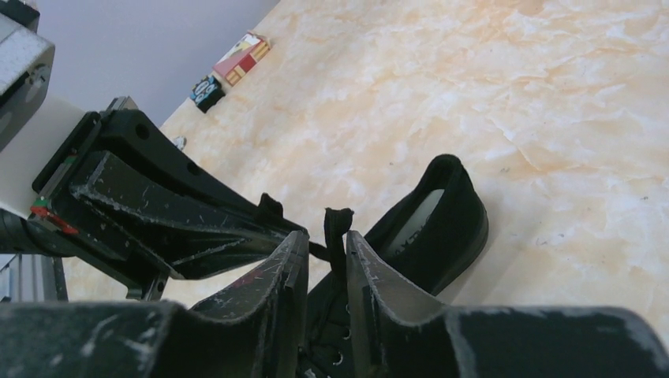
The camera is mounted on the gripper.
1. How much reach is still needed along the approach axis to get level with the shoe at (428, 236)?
1.5 inches from the fingertips.
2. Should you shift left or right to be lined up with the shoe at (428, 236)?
Confirmed: right.
